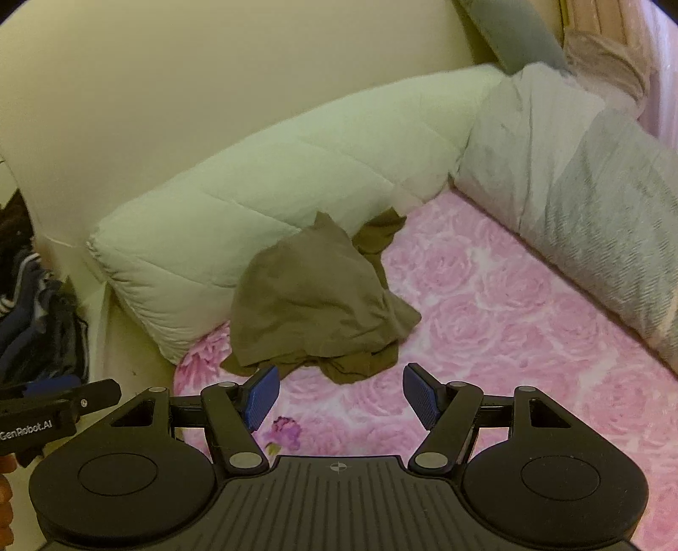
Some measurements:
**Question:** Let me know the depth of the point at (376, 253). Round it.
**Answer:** 0.70 metres

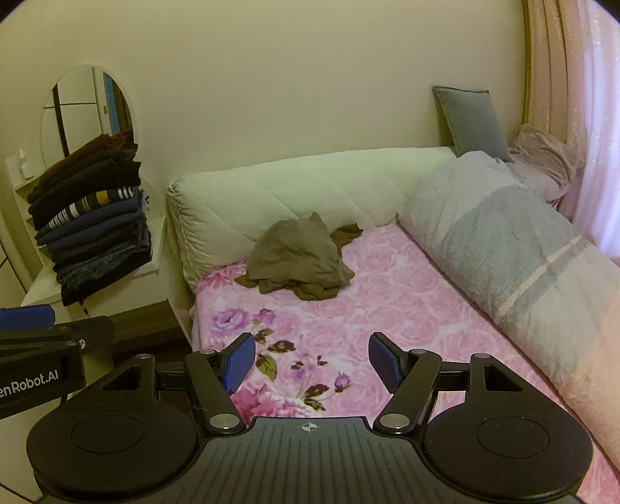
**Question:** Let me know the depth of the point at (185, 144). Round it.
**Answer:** 0.98 metres

